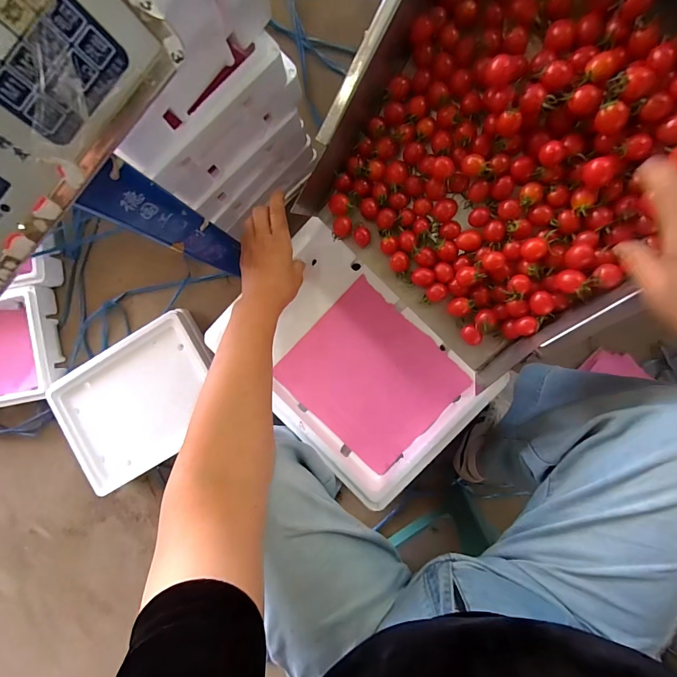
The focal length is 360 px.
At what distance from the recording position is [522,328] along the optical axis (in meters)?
0.402

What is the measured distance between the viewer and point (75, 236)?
2.835ft

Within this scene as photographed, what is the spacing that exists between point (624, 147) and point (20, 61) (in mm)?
460

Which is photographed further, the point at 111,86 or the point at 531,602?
the point at 531,602

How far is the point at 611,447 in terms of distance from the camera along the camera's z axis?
0.397m

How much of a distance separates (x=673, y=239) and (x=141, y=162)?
55.0cm

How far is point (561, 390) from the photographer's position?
0.557 meters

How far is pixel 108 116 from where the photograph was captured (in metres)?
0.225

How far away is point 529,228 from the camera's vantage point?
38.8 centimetres

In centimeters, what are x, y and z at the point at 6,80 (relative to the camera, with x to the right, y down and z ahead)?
(-18.3, -14.2, 19.7)

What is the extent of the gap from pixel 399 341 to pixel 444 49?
1.147 ft

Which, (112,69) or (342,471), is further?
(342,471)

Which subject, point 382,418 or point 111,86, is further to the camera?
point 382,418

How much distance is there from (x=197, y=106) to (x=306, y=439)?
46.1 cm

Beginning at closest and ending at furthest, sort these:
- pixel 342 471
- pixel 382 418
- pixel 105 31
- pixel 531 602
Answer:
pixel 105 31, pixel 531 602, pixel 342 471, pixel 382 418

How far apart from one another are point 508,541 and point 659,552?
0.155 meters

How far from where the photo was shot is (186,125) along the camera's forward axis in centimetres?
46.7

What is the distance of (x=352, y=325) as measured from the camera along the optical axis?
54.9cm

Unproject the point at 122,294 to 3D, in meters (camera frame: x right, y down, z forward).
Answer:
(-0.518, -0.105, 0.858)

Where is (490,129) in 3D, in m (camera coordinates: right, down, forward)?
(0.160, -0.220, 0.378)

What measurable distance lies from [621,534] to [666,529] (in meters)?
0.037

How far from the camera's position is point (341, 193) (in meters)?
0.446

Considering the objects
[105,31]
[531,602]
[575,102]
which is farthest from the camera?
[531,602]
